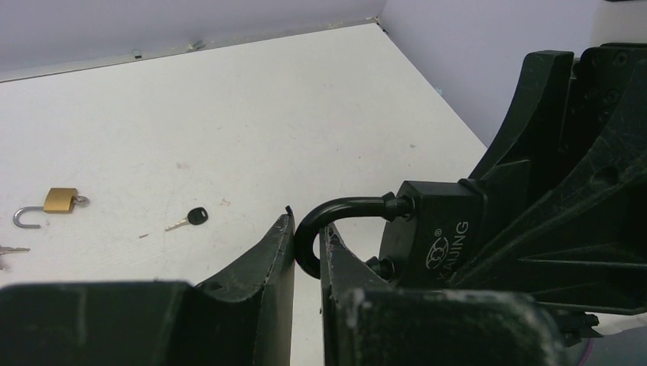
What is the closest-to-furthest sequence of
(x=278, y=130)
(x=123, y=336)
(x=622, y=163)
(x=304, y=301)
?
(x=123, y=336)
(x=622, y=163)
(x=304, y=301)
(x=278, y=130)

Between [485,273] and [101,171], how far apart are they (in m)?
0.551

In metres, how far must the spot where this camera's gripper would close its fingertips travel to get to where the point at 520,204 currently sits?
0.112

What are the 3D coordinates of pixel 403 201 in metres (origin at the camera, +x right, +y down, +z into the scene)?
(0.035, 0.006, 0.142)

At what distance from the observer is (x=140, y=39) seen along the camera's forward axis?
64.2 centimetres

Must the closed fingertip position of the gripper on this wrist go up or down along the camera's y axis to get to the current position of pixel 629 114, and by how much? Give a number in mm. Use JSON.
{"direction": "up", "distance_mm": 42}

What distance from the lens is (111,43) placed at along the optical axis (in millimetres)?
622

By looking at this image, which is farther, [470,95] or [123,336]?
[470,95]

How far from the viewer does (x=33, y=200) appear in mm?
460

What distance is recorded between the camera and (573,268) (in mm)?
139

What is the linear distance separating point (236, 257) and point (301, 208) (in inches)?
5.25

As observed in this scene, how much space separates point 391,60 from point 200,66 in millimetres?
460

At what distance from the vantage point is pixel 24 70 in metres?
0.569

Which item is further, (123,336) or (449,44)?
(449,44)

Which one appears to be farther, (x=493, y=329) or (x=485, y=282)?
(x=485, y=282)

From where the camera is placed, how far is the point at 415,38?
0.869m

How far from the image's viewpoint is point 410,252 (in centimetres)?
14.2

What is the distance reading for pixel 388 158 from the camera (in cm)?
66.1

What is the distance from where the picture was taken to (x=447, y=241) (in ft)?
0.475

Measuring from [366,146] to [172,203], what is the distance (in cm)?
37.2

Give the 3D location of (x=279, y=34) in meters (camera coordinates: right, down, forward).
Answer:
(-0.102, -0.371, 0.799)

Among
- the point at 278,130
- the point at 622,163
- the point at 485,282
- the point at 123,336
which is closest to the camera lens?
the point at 123,336

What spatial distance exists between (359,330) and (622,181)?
0.131 m

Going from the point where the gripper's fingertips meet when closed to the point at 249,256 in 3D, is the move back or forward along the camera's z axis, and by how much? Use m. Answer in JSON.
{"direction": "back", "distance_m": 0.053}

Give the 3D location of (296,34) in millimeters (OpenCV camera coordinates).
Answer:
(-63, -378, 815)

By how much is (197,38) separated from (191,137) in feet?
0.890

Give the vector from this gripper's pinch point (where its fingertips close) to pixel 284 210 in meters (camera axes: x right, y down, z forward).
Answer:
(-0.057, 0.022, 0.399)
